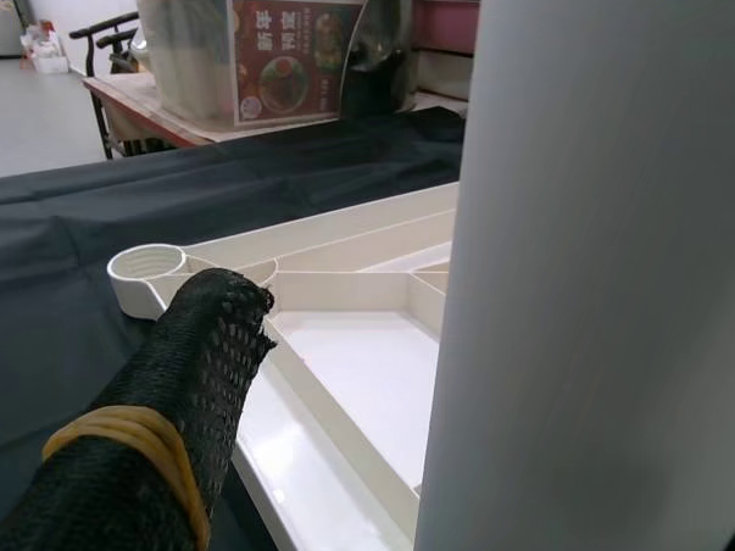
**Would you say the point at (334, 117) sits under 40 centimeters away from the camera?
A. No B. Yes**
A. No

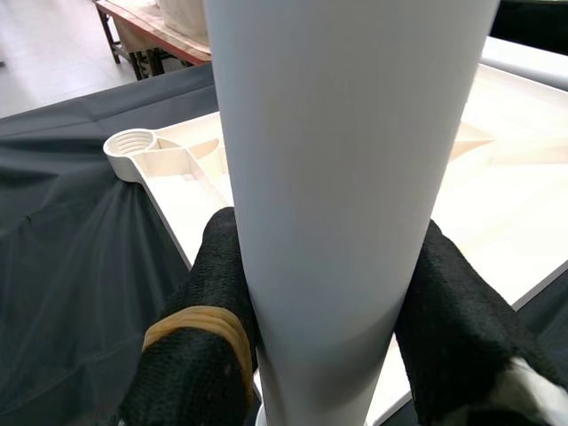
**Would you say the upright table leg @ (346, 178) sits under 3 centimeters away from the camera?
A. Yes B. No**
B. No

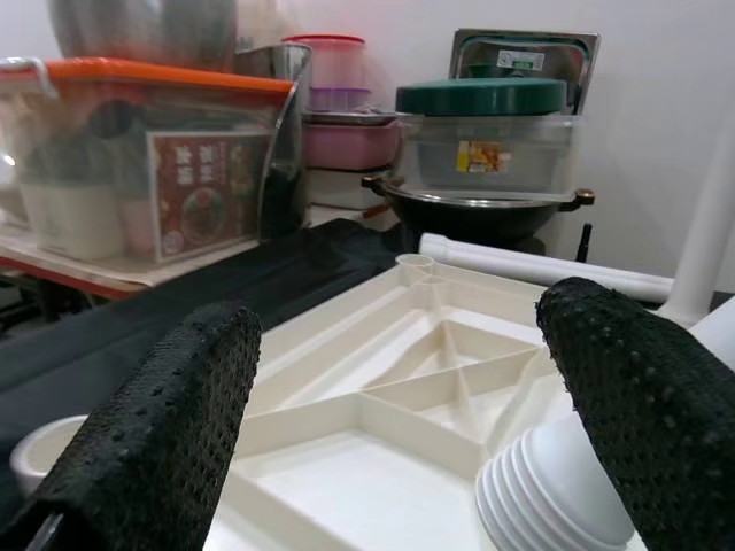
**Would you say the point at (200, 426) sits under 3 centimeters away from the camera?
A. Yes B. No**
B. No

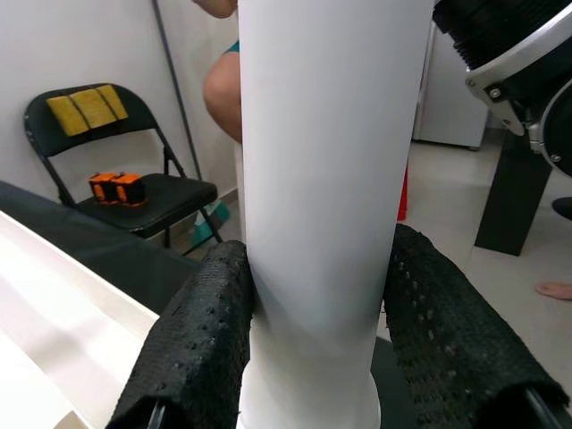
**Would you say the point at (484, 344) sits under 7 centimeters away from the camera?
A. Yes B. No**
A. Yes

